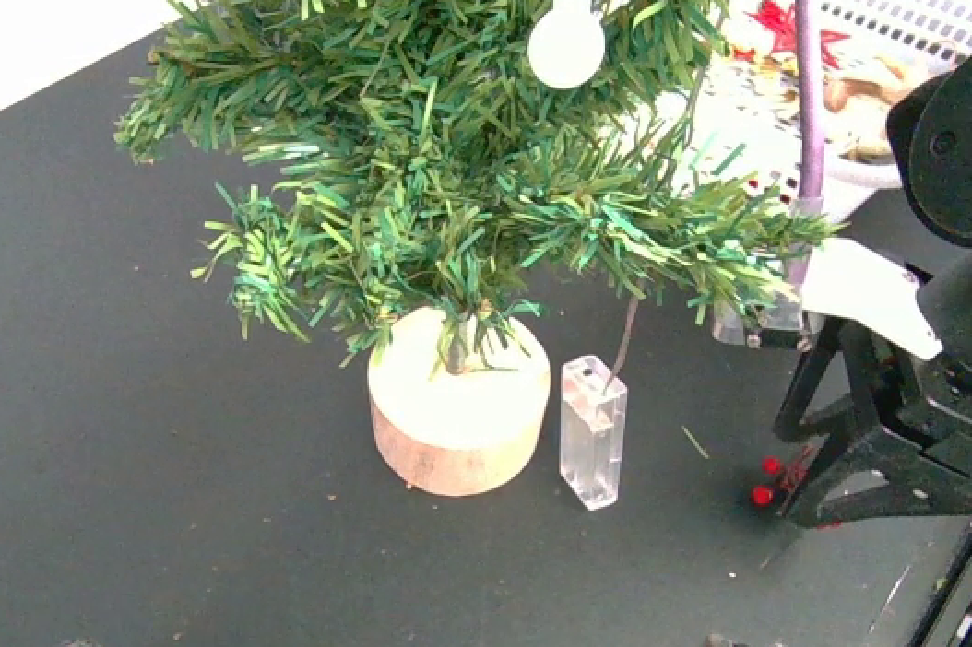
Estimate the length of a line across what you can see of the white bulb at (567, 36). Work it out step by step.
Actual size ≈ 1.4 cm
Edge pixels: (532, 36), (604, 36)
Apparent size = 604 − 532 = 72 px
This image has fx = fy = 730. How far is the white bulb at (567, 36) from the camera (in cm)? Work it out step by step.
Depth = focal length × actual size ÷ apparent size = 730 × 1.4 ÷ 72 = 14.2 cm
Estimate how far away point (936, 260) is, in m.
0.476
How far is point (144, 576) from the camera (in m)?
0.369
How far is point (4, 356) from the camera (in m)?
0.447
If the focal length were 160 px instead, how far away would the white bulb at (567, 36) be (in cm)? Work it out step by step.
Depth = focal length × actual size ÷ apparent size = 160 × 1.4 ÷ 72 = 3.1 cm
